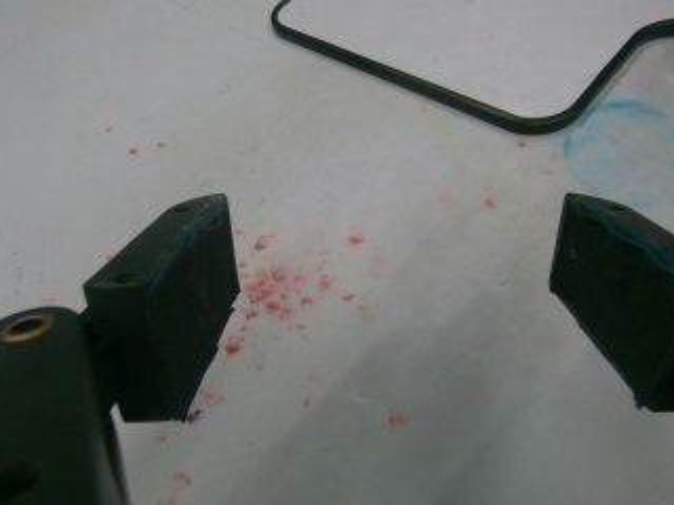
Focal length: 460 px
what's the real distance the point at (302, 438) to the point at (441, 447)
(in mm) Roughly is fine. -> roughly 36 mm
Measured from the camera, is the point at (447, 171) farther than the point at (439, 297)? -> yes
what is distance of the point at (569, 62) to the camera
(in mm) Roughly is fine. -> roughly 172 mm
